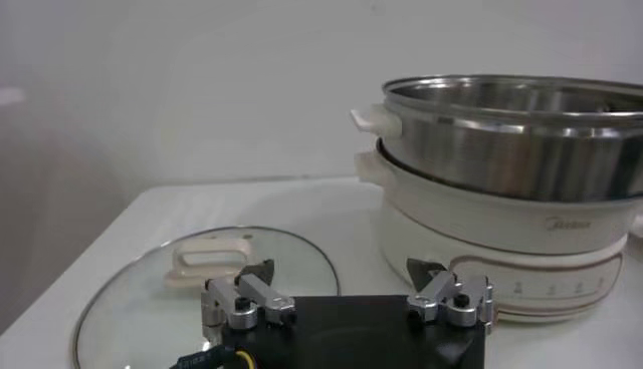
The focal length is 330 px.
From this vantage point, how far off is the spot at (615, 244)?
12.1 in
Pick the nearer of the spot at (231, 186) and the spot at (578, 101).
the spot at (578, 101)
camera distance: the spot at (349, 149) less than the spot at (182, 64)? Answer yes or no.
no
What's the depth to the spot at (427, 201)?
13.0 in
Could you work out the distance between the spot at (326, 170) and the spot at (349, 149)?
2.6 in
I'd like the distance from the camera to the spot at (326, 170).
27.6 in
